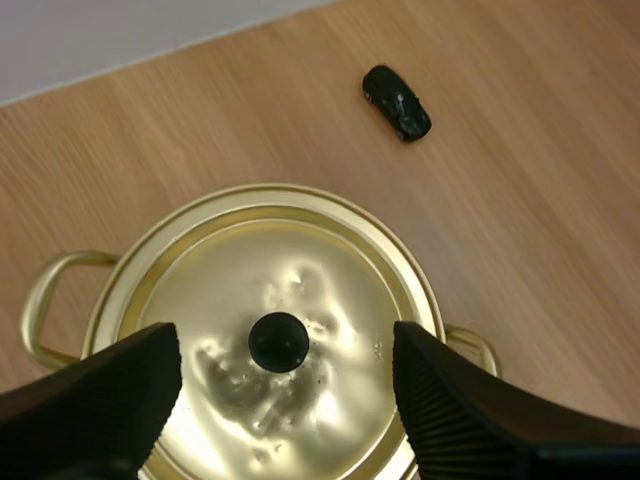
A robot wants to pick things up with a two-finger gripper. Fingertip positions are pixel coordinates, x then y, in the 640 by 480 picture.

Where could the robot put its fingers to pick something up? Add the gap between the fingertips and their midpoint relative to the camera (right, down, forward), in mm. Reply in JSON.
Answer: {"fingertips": [[276, 408], [283, 284]], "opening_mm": 57, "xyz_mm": [-22, 50, 184]}

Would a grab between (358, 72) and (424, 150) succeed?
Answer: Yes

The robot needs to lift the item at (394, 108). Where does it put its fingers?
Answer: [[358, 70], [429, 149]]

